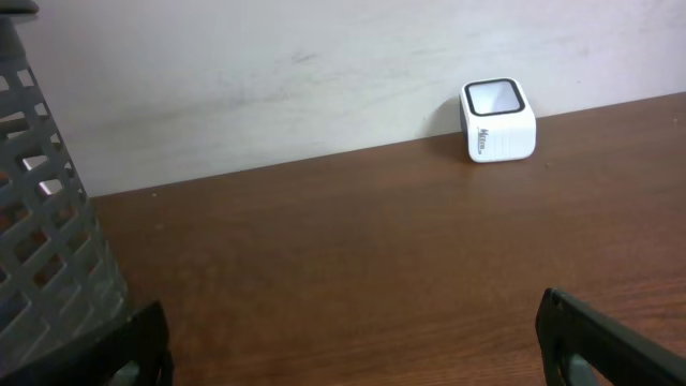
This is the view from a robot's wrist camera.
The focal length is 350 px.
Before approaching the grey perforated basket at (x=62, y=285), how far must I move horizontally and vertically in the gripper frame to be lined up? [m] You'd move 0.20 metres left and 0.09 metres down.
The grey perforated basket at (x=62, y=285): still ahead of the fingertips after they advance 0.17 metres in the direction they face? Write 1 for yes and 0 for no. 0
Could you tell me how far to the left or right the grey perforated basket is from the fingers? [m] About 0.20 metres left.
